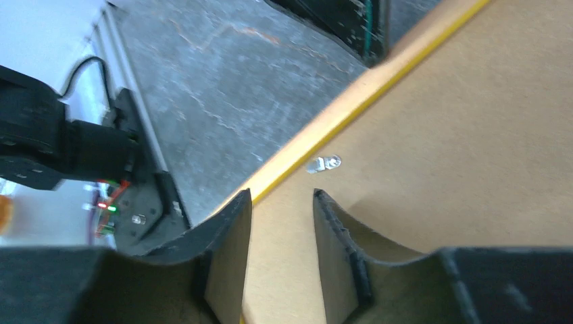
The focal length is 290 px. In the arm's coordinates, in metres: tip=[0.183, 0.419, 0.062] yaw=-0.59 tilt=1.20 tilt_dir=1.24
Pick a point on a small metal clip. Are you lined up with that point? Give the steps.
Small metal clip: pixel (323, 163)
Spot straight below the gripper: (320, 202)
Gap right in the picture ≈ 0.004 m
Gap up in the picture ≈ 0.024 m
Picture right, in the arm's axes = (cos(yaw), sin(yaw)) = (cos(-0.59), sin(-0.59)) = (0.831, -0.556)
Picture up, in the arm's axes = (-sin(yaw), cos(yaw)) = (0.556, 0.831)
Move = gap right * picture right + gap up * picture up = 0.004 * (0.831, -0.556) + 0.024 * (0.556, 0.831) = (0.017, 0.018) m
Goal = tip + move = (0.183, 0.419) + (0.017, 0.018) = (0.200, 0.437) m
Distance to move = sqrt(0.017^2 + 0.018^2) = 0.025 m
Lined up (within 0.02 m)? 0.025 >= 0.02, so no
